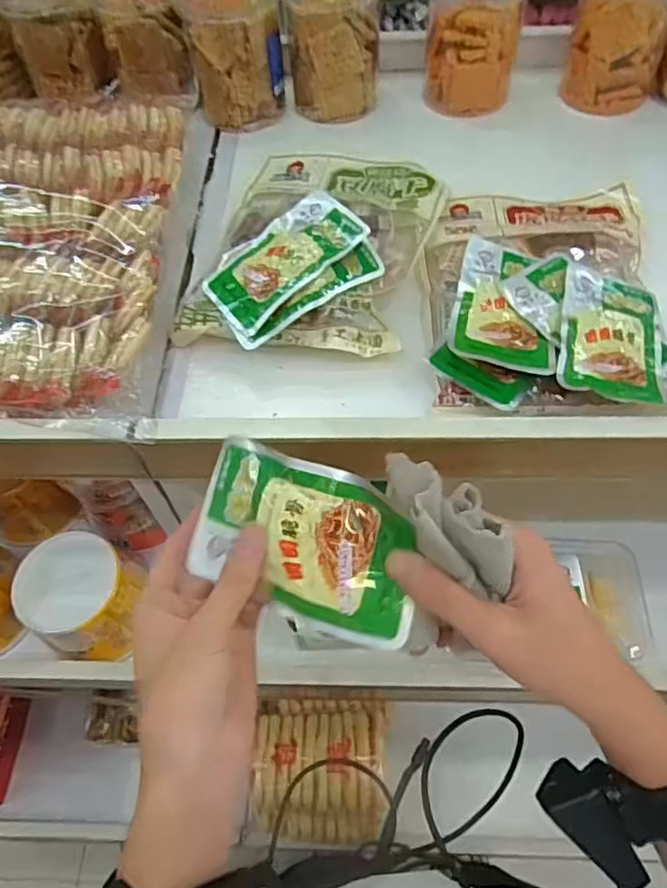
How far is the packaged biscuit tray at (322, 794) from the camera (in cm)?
88.4
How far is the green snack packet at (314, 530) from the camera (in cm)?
35.1
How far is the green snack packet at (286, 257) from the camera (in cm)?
55.8
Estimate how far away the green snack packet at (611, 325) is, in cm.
52.1
